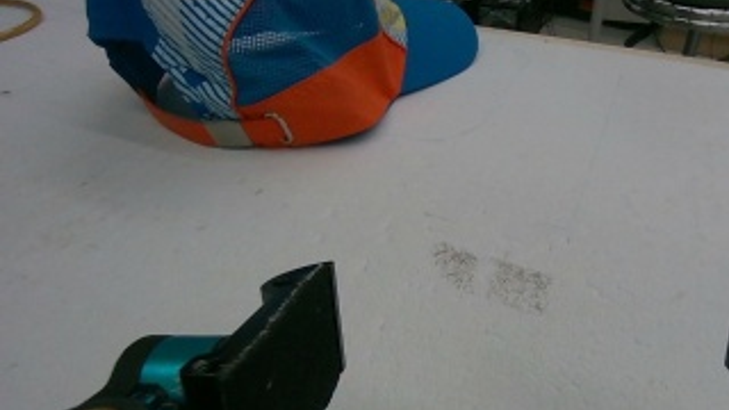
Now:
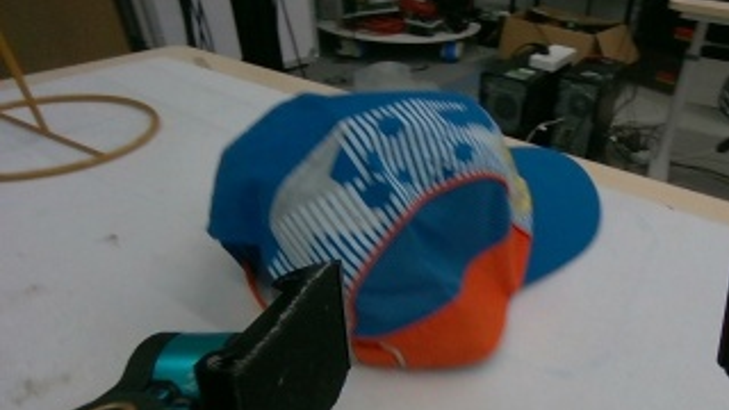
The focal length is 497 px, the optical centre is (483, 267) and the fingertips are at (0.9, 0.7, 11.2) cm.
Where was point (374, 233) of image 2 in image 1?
out of view
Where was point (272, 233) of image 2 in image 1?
[147, 15]
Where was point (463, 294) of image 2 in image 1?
[335, 68]
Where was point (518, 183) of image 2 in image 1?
[389, 4]
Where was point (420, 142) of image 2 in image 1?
out of view
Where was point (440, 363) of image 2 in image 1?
[323, 136]
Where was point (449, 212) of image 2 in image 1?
out of view
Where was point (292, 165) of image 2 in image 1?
out of view
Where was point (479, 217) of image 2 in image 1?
[344, 7]
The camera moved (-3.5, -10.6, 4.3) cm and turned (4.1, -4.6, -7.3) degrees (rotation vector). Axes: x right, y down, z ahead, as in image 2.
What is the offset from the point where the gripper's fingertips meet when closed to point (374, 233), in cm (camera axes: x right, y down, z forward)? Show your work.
Same point in image 1: out of view, so can't triangulate
Depth ~ 20.1 cm
Right of the camera = (x - centre x) * depth / focal length = (374 - 483) * 20.1 / 497 = -4.4 cm
Down from the camera = (y - centre y) * depth / focal length = (233 - 267) * 20.1 / 497 = -1.4 cm
From the fingertips = (right, down, depth) - fingertips = (-4.4, -1.4, 20.1) - (0.9, 0.7, 11.2) = (-5.3, -2.1, 8.9) cm
Is that point where the fingertips would close? no
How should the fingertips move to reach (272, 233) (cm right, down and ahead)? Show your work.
Same point in image 1: (147, 15)
Lens distortion: small
With the camera's turn undone = (147, 15) rotated by (-4.1, 4.6, 7.3) degrees = (241, 34)
Disparity in y = 34 - 233 = -199 px
Pixels from centre = 34 - 267 = -233 px
Depth = (focal length * move down - pixels from centre * move ahead) / disparity = (497 * (-10.6) - (-233) * 4.3) / (-199) = (-5268.2 - (-1001.9)) / (-199) = -4266.3 / (-199) = 21.4 cm
Right of the camera = (x - centre x) * depth / focal length = (272 - 483) * 21.4 / 497 = -9.1 cm
Down from the camera = (y - centre y) * depth / focal length = (233 - 267) * 21.4 / 497 = -1.5 cm
From the fingertips = (right, down, depth) - fingertips = (-9.1, -1.5, 21.4) - (0.9, 0.7, 11.2) = (-10.0, -2.2, 10.2) cm
Is that point where the fingertips would close? no
